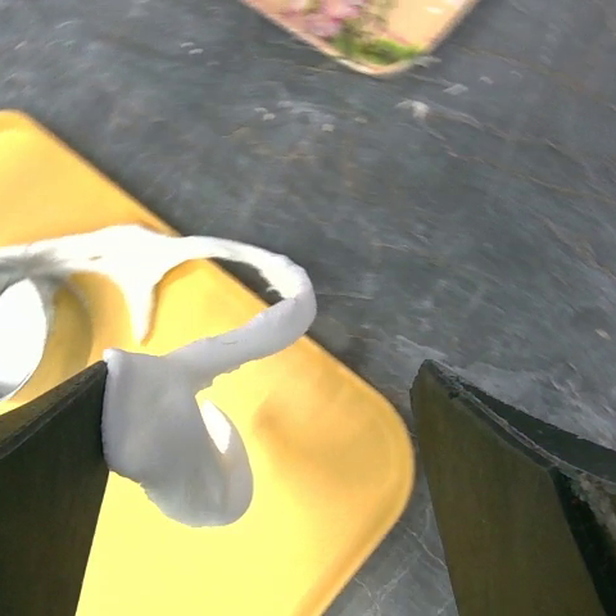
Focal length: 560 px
### Which way, right or left, is the wrong direction to pan the camera to centre the white dough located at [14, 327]?
right

### Could the gripper sweep through the whole left half of the photo and hit the white dough?
yes

